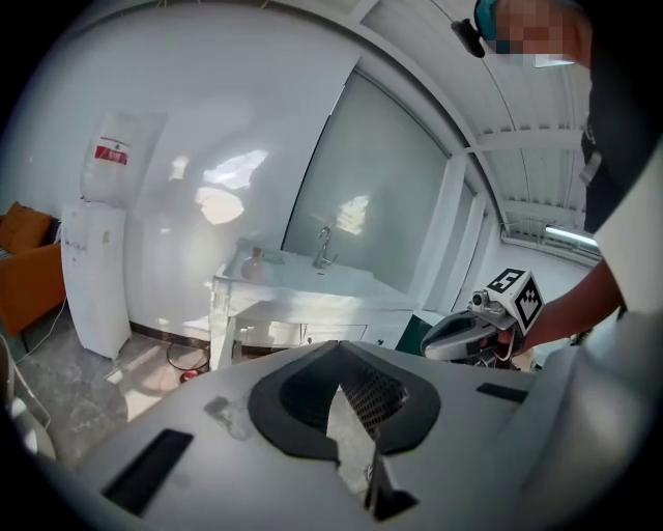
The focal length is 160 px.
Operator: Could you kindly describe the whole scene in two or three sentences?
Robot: The view is a fisheye image of a bright room with white walls, a grey floor and a white beamed ceiling, with grey and black gripper parts in the foreground. A water dispenser with a large bottle and an orange seat are on the left, and a sink with a metal faucet stands near the middle. On the right, a person in dark clothing has a hand by a device topped with a patterned cube.
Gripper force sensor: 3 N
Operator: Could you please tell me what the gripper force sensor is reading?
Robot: The gripper force sensor is reading 3 N.
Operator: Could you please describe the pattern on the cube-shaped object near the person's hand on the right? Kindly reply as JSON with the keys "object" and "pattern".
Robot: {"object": "white cube", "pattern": "black-and-white square fiducial markers"}
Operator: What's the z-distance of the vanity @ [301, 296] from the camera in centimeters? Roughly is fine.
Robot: About 50 cm
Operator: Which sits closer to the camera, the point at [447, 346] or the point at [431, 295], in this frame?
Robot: The point at [447, 346]
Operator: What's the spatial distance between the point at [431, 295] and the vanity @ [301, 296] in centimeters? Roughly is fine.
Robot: About 220 cm
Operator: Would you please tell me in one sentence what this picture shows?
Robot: It is a wide-angle view from a gripper in a bright white room, with a sink against the wall and a person on the right whose hand is by a device with a marker cube.
